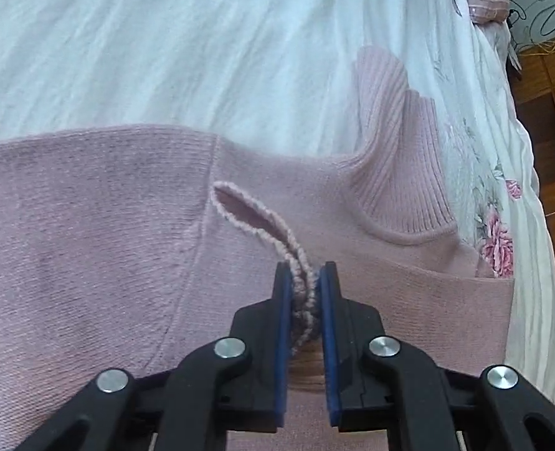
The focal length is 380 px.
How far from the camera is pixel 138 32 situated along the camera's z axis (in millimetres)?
214

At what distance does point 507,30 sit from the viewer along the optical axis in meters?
0.96

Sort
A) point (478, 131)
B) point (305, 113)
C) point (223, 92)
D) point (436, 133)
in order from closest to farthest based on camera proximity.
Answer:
point (223, 92), point (305, 113), point (436, 133), point (478, 131)

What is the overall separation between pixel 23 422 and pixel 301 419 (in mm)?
174

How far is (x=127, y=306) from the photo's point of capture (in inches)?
7.19

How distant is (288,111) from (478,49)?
2.115ft

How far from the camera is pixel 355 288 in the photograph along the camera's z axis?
0.27 m

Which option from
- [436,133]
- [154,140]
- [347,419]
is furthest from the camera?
[436,133]

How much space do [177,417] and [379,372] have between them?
42 millimetres

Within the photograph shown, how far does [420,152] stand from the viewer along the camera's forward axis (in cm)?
34.4

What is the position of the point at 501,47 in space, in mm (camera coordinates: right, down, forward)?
(636, -490, 859)

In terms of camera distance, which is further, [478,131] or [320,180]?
[478,131]

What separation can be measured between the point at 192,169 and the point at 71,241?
82 millimetres

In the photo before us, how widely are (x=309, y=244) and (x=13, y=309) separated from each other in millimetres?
184

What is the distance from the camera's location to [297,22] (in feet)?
0.98

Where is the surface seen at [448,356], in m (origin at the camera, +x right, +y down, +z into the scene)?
(0.163, 0.134, 0.334)

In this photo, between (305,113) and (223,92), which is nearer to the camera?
(223,92)

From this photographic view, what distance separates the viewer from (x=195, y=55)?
23.9cm

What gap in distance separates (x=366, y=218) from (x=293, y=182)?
7.1 centimetres

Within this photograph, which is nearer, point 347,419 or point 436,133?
point 347,419

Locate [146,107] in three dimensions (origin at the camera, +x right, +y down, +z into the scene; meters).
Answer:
(-0.081, -0.070, 0.215)

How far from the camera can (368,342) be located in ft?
0.28

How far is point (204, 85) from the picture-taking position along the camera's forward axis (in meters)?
0.24
